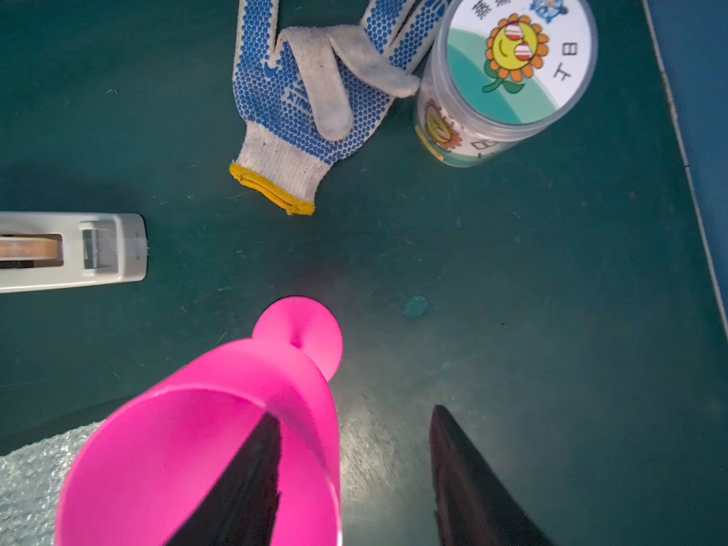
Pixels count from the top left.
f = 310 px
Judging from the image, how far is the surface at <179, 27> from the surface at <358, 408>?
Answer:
32.6 centimetres
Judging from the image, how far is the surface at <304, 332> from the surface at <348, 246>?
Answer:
7.6 centimetres
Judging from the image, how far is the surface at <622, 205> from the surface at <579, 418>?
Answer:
16.6 centimetres
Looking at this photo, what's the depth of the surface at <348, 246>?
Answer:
25.1 centimetres
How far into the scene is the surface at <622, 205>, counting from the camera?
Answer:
25.8 centimetres
